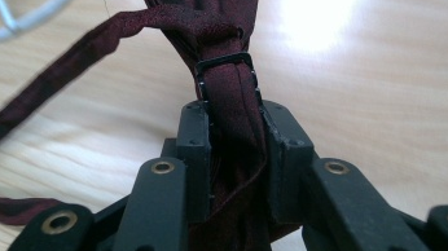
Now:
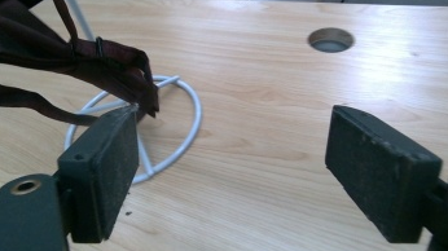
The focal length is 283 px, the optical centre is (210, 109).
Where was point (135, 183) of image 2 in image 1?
out of view
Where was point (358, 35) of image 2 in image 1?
out of view
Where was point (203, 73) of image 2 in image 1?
out of view
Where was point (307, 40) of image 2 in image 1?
out of view
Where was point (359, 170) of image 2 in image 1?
on the gripper
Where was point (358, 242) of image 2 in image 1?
hidden
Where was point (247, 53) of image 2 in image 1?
out of view
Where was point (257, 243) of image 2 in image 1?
[120, 82]
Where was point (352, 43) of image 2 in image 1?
out of view
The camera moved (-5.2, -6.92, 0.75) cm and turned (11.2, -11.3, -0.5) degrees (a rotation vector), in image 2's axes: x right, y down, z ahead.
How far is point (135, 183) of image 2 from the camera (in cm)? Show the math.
Same point in image 1: out of view, so can't triangulate
Depth ≈ 22.7 cm
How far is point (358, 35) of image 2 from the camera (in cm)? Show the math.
Same point in image 1: out of view, so can't triangulate
Depth ≈ 31.1 cm
